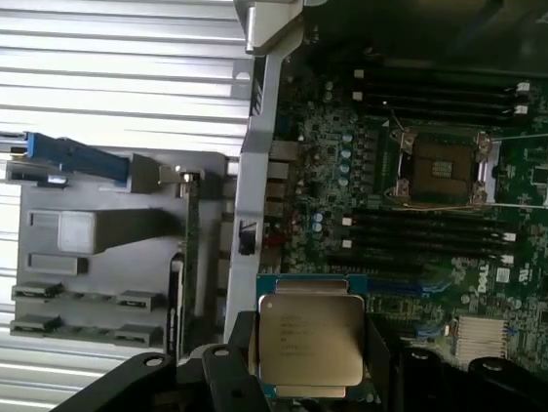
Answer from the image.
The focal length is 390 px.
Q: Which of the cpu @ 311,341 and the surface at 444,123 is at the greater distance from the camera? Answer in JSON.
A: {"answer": "surface at 444,123"}
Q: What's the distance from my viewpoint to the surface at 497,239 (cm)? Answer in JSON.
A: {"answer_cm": 35.6}
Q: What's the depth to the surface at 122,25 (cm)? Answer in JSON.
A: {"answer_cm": 40.7}
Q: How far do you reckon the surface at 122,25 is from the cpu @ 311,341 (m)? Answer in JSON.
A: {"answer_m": 0.399}
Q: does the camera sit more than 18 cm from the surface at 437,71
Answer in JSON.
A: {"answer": true}
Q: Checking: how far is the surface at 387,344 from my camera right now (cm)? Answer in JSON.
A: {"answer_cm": 11.3}
